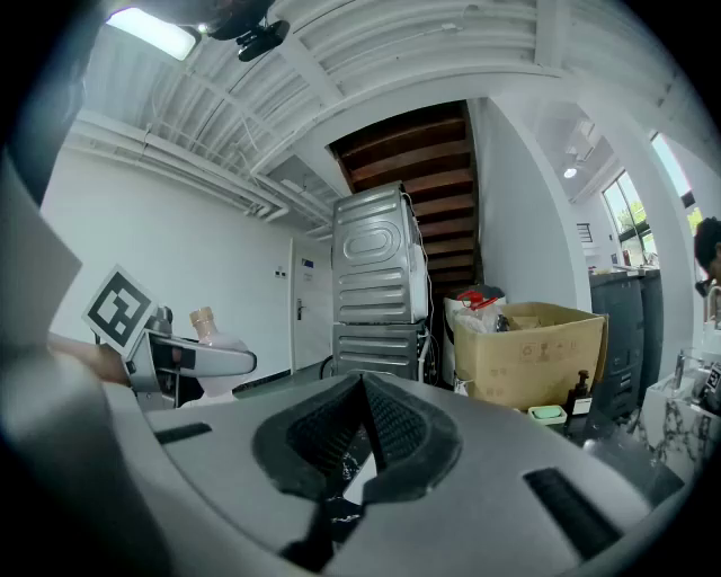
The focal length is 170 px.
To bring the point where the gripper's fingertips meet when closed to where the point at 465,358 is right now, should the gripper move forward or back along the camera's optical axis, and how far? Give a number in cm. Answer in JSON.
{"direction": "forward", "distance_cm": 43.5}

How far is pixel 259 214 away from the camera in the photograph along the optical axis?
77.99 inches

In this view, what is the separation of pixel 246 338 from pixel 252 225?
4.797 ft

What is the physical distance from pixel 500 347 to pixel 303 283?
2.68m

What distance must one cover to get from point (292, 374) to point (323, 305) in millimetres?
1292

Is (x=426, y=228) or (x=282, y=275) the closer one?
(x=426, y=228)

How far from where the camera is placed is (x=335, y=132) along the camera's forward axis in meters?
1.10

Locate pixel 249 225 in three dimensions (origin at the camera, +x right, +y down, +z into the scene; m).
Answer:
(-1.490, -0.822, 1.932)

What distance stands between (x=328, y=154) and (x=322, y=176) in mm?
296

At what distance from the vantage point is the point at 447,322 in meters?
1.40

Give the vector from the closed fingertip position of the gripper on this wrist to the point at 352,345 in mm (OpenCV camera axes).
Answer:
(-54, 275, 839)

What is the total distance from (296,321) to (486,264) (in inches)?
109.50

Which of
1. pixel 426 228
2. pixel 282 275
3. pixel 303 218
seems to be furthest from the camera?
pixel 303 218

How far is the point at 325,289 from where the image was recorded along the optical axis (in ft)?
10.31

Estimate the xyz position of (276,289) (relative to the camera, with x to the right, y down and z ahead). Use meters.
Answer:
(-1.216, 0.012, 2.256)

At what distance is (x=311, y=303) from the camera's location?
110.62 inches

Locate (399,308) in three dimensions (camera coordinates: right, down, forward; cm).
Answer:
(18.7, 10.2, 85.1)

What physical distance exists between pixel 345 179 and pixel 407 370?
1.78 metres

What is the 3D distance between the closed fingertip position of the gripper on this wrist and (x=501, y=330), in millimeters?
772

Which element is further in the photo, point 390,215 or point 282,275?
point 282,275

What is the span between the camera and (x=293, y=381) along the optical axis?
2.12m

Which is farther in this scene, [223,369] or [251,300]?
[251,300]

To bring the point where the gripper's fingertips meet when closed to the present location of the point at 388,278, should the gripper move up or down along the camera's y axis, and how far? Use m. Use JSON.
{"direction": "up", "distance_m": 0.102}

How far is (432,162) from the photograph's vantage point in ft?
4.26

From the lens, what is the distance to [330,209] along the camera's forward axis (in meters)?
2.23

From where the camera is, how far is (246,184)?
1456 mm

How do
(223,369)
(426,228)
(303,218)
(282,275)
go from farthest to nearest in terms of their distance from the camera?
(303,218) → (282,275) → (426,228) → (223,369)
